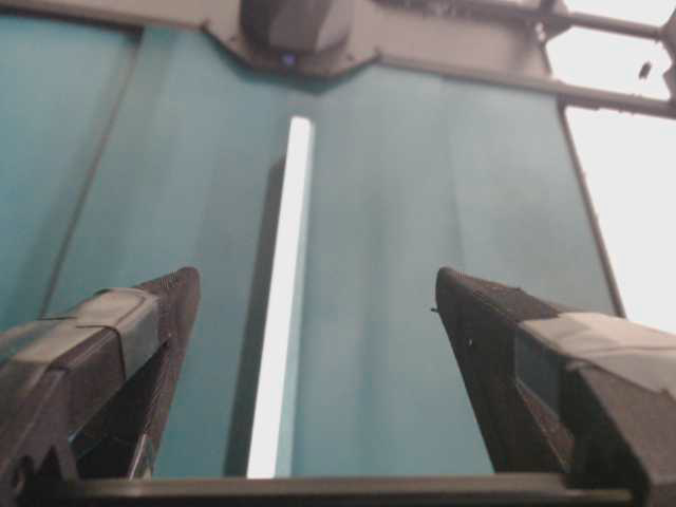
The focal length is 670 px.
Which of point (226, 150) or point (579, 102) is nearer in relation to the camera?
point (226, 150)

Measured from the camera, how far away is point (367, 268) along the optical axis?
0.562m

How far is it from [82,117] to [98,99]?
28 mm

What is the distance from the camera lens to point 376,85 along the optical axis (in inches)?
27.64

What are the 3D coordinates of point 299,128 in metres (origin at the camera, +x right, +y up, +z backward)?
(-0.023, 0.113, -0.628)

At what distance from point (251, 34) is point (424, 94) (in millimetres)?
188

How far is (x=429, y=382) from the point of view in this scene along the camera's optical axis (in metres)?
0.507

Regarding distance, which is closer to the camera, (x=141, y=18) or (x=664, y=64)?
(x=141, y=18)

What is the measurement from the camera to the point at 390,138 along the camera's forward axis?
65.8cm

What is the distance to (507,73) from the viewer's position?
74.0cm

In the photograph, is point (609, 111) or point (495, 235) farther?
point (609, 111)

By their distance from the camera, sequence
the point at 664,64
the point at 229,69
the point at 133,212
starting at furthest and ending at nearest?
1. the point at 664,64
2. the point at 229,69
3. the point at 133,212

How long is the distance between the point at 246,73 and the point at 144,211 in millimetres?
202

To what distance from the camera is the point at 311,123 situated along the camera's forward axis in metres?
0.651

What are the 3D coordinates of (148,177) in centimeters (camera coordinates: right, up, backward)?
(-15.1, 6.2, -57.7)

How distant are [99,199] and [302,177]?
0.562ft

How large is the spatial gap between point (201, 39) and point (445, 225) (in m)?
0.320

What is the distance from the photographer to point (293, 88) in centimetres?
67.5

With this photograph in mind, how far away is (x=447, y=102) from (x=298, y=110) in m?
0.163

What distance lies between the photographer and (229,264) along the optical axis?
54.1cm

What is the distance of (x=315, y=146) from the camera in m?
0.635

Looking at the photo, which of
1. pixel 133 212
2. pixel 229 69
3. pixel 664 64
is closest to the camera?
pixel 133 212

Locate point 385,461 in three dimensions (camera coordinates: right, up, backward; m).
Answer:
(0.042, -0.147, -0.465)
